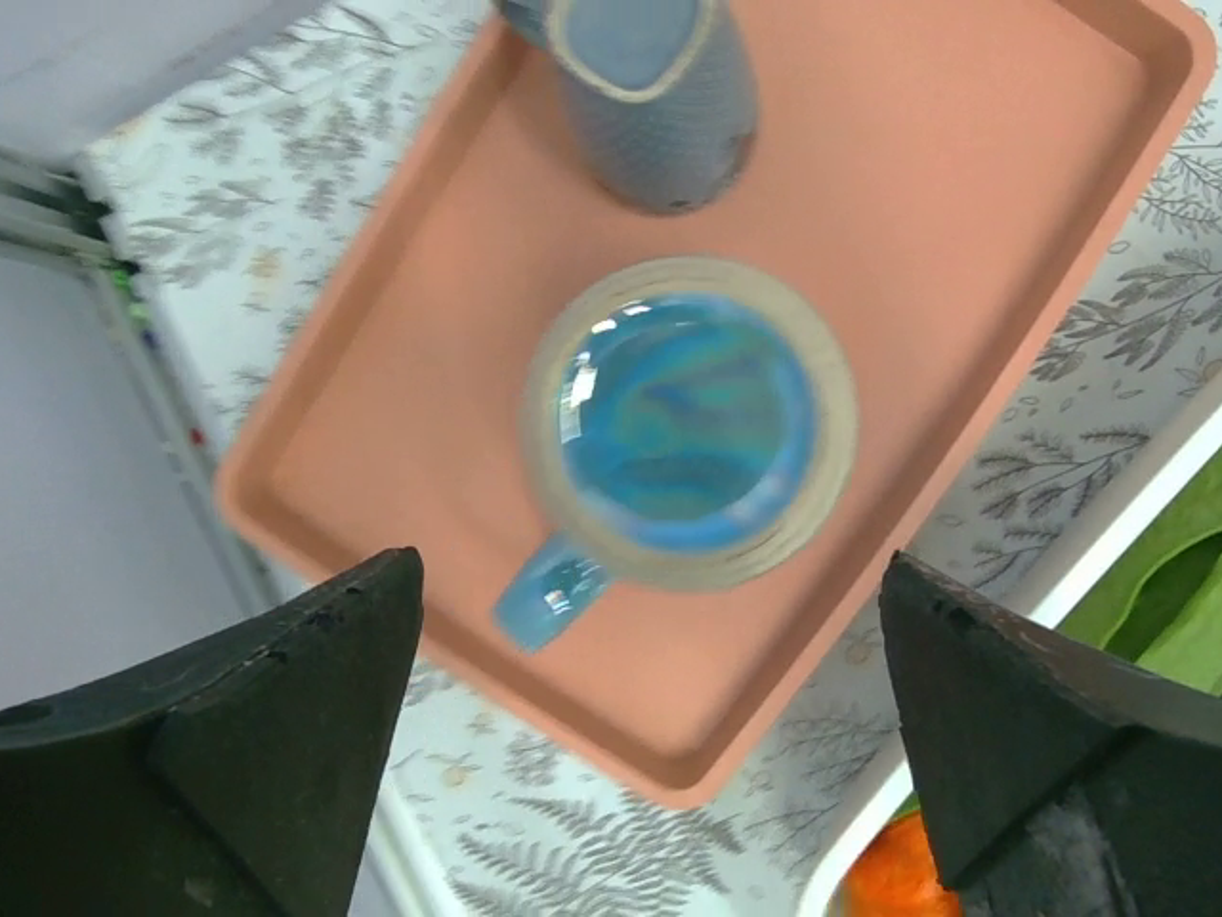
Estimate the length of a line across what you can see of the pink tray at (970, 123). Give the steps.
Actual size ≈ 22.7 cm
Opposite edges: (442, 96), (976, 441)
Size in the image = √((976 − 442)² + (441 − 96)²) = 636 px
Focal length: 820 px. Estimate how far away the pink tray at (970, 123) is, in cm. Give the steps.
Distance = focal length × actual size ÷ size in the image = 820 × 22.7 ÷ 636 = 29.3 cm
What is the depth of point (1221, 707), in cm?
8.1
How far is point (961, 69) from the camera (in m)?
0.299
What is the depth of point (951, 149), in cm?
30.1
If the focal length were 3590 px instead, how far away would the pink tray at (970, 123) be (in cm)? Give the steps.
Distance = focal length × actual size ÷ size in the image = 3590 × 22.7 ÷ 636 = 128.1 cm
